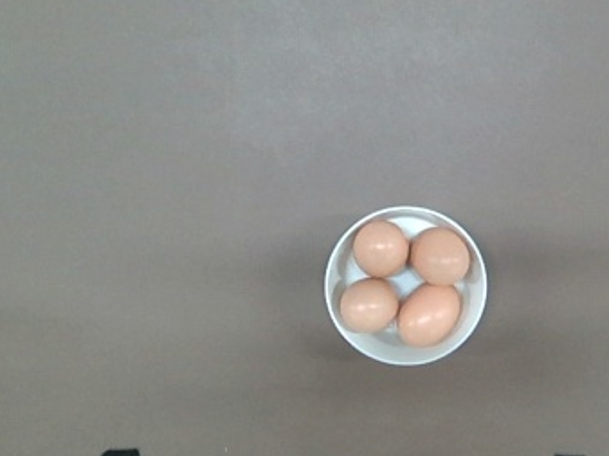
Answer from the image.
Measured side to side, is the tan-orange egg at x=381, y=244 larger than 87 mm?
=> no
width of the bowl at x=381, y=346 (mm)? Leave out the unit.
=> 121
